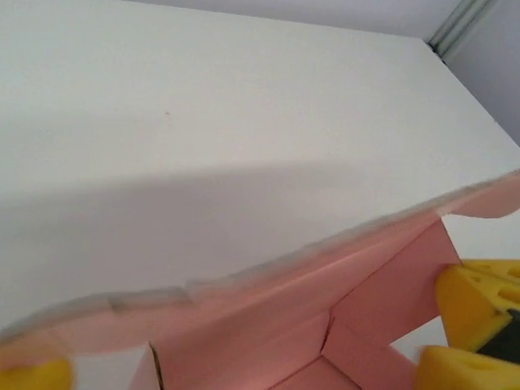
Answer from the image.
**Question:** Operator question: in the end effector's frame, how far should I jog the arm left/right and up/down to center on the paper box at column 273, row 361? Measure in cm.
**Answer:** The gripper should go 1.5 cm right and 10.3 cm down.

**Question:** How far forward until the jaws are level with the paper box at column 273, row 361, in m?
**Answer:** Roughly 0.100 m.

